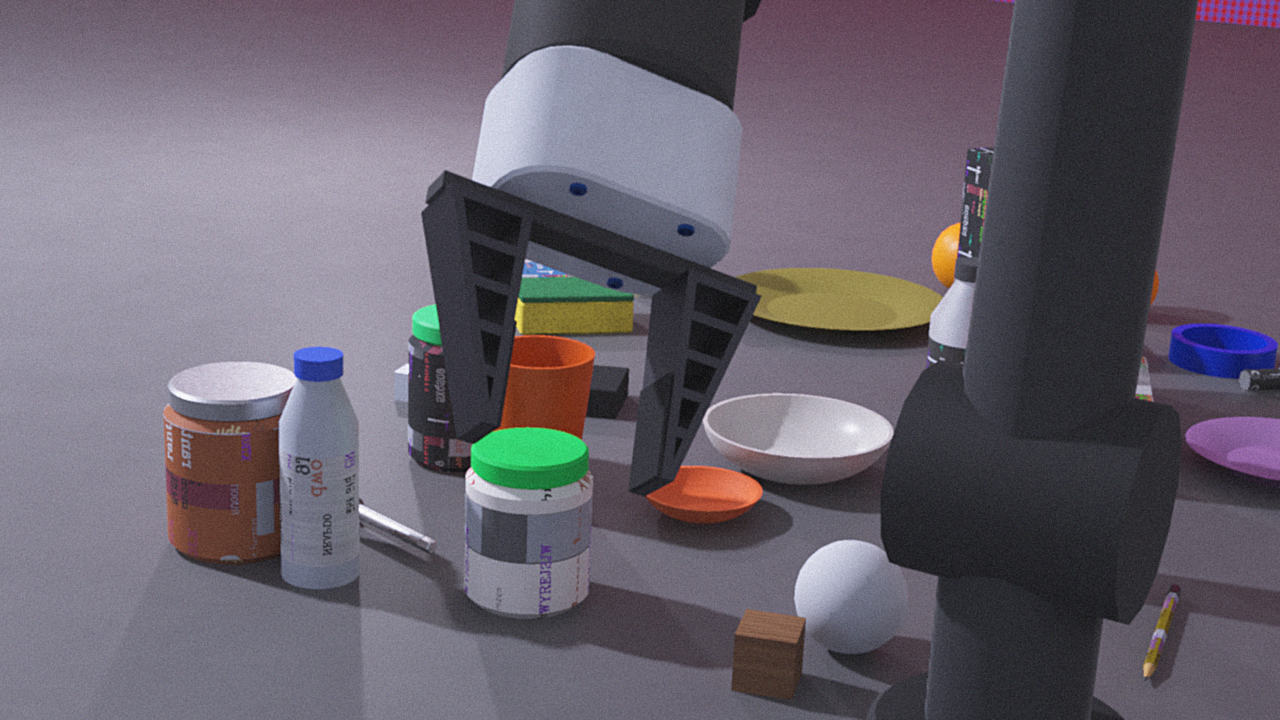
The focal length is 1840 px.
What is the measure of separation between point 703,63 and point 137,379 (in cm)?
109.4

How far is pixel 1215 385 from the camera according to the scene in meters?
1.631

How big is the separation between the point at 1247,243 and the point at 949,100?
0.977m

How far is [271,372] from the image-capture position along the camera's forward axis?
3.935ft

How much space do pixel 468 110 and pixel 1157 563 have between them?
6.564 feet

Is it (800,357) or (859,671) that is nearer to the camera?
(859,671)

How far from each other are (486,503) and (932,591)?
0.981 ft

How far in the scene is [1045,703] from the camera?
0.896 metres

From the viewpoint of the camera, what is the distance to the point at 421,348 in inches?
52.15

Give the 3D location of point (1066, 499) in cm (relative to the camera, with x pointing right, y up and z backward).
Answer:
(19.5, -6.4, -84.4)

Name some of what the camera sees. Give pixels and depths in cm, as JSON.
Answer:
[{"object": "jar", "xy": [528, 523], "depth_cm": 109.5}]

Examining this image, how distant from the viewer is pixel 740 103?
2956mm

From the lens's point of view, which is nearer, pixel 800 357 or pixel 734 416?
pixel 734 416

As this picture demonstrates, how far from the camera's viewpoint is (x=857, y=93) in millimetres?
3104

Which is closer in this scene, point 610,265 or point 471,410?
point 471,410

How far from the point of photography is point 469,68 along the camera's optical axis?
10.437 feet

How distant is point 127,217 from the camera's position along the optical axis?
6.723 ft

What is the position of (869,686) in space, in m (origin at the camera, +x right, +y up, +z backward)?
(0.132, -0.187, -1.056)
